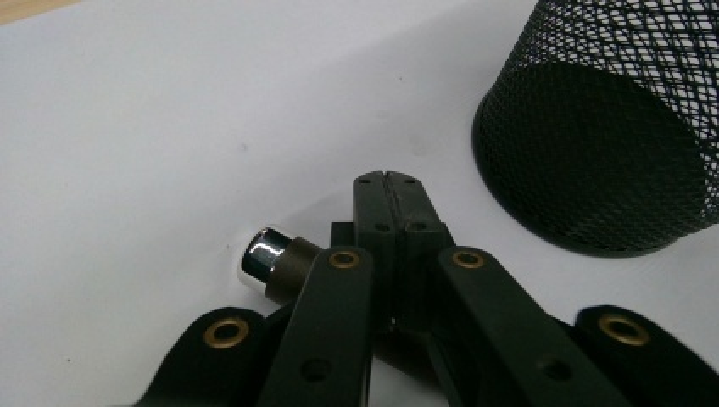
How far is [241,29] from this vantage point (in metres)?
0.162

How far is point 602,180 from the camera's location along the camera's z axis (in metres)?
0.094

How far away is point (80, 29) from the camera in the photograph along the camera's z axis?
0.158 m

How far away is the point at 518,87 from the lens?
0.347ft

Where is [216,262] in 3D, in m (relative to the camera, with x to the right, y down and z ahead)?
(-0.045, 0.018, 0.116)

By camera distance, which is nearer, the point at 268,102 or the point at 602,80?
the point at 602,80

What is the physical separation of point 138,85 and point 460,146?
129 millimetres

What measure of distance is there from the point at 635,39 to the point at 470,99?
0.258 ft

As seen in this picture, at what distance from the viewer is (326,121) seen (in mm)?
142

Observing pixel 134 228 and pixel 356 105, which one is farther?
pixel 356 105

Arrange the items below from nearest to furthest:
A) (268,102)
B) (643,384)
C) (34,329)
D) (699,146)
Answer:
(643,384) < (699,146) < (34,329) < (268,102)

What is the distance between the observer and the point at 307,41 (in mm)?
160

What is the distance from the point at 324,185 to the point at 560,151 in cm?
7.4

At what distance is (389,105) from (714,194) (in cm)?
10.1

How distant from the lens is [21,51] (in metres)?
0.151

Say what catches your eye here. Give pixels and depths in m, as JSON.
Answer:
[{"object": "chrome-capped handle", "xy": [282, 262], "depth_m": 0.095}, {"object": "cup", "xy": [613, 143], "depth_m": 0.085}]

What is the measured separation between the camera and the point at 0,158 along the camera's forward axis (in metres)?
0.128

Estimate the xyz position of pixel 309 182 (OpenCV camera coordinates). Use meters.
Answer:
(-0.018, -0.008, 0.130)
